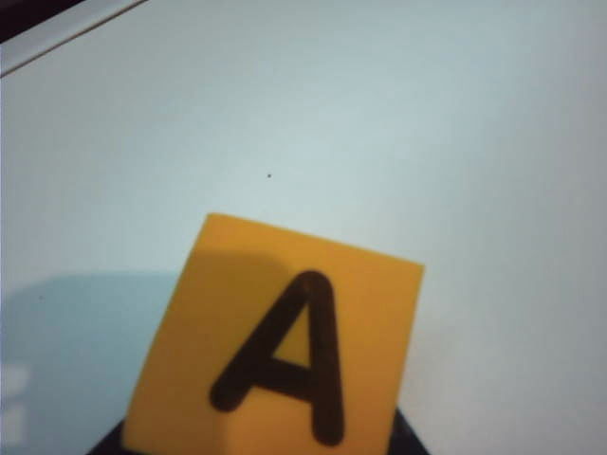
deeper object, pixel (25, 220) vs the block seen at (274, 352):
Pixel (25, 220).
